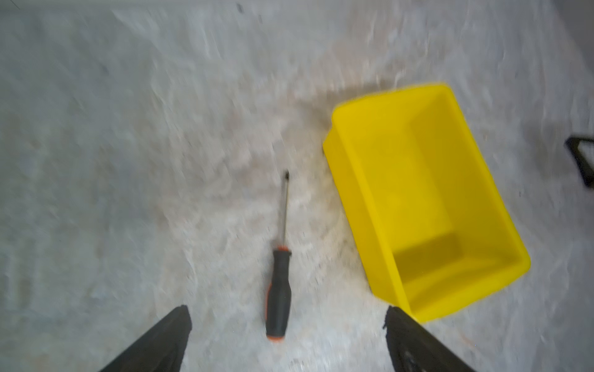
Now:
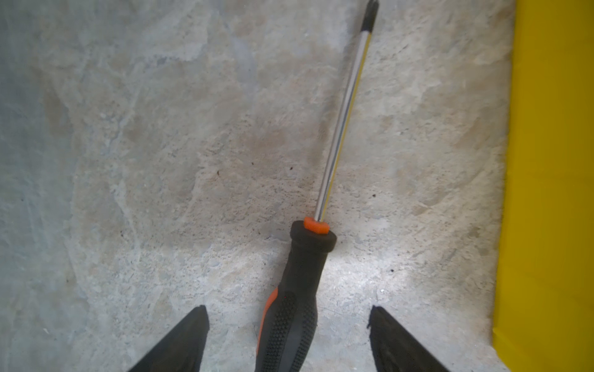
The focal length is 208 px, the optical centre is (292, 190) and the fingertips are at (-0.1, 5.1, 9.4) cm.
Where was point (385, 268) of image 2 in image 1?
[317, 265]
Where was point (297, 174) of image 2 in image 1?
[271, 230]
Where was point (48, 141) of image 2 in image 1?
[155, 235]
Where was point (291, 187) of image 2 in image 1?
[270, 237]
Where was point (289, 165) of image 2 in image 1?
[267, 227]
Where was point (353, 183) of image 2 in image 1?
[294, 230]
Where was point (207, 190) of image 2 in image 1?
[232, 245]
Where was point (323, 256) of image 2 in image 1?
[288, 259]
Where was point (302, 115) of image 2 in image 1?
[269, 208]
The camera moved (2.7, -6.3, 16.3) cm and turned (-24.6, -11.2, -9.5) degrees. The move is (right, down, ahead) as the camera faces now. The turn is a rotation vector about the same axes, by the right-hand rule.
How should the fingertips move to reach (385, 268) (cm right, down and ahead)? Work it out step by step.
Same point in image 1: (317, 265)
Lens distortion: small
Corrected for the turn = (317, 265) rotated by (24.6, 11.2, 9.5) degrees = (352, 180)
Parallax in y = 180 − 268 = -88 px
Pixels from centre = 180 − 190 = -10 px
Depth = (focal length × move down − pixels from centre × move ahead) ÷ parallax = (208 × (-6.3) − (-10) × 16.3) ÷ (-88) = (-1310.4 − (-163)) ÷ (-88) = -1147.4 ÷ (-88) = 13.0 cm
Right of the camera ≈ 5.9 cm
Down from the camera ≈ 4.6 cm
From the fingertips = (right, down, depth) − fingertips = (5.9, 4.6, 13.0) − (-0.1, 5.1, 9.4) = (6.0, -0.5, 3.6) cm
Between the fingers? no
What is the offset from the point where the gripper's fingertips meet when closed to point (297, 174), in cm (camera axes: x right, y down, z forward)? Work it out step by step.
Same point in image 1: (271, 230)
Lens distortion: small, but non-square pixels can throw off triangulation
Depth by eye ≈ 11.8 cm
Right of the camera = (x − centre x) × depth ÷ focal length = (297 − 292) × 11.8 ÷ 208 = 0.3 cm
Down from the camera = (y − centre y) × depth ÷ focal length = (174 − 190) × 11.8 ÷ 208 = -0.9 cm
From the fingertips = (right, down, depth) − fingertips = (0.3, -0.9, 11.8) − (-0.1, 5.1, 9.4) = (0.4, -6.0, 2.4) cm
Between the fingers? no
